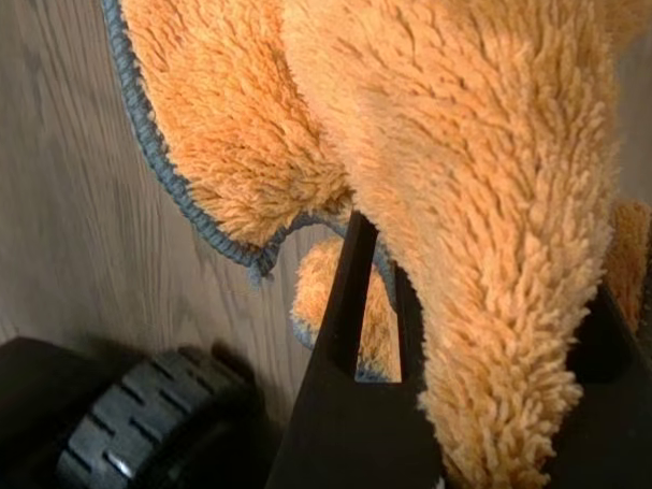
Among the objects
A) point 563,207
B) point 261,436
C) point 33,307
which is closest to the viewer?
point 563,207

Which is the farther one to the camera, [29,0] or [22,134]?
[22,134]

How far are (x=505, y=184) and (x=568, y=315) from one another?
16mm

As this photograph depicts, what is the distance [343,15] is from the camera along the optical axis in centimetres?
7.8

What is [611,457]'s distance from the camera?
0.072 meters

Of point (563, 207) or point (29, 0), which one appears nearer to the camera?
point (563, 207)

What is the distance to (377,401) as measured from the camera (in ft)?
0.268

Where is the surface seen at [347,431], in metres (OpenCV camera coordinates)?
(0.003, 0.021, 0.079)

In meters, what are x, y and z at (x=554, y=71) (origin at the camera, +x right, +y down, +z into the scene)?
(0.024, -0.018, 0.068)

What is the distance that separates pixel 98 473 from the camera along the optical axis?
440mm

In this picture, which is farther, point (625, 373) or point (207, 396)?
point (207, 396)

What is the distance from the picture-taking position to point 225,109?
10.9 centimetres

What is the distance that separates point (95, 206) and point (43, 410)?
0.474ft

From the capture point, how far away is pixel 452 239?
0.235ft

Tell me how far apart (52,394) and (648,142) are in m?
0.438

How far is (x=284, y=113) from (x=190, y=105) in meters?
0.015

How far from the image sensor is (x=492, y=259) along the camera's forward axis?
0.070 metres

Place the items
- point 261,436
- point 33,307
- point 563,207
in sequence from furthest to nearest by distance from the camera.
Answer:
point 33,307
point 261,436
point 563,207

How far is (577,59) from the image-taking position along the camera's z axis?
6.9cm

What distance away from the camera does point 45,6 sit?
435mm

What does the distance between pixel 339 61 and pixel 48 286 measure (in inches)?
25.36

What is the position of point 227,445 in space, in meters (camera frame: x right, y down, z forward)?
(-0.064, 0.133, 0.480)
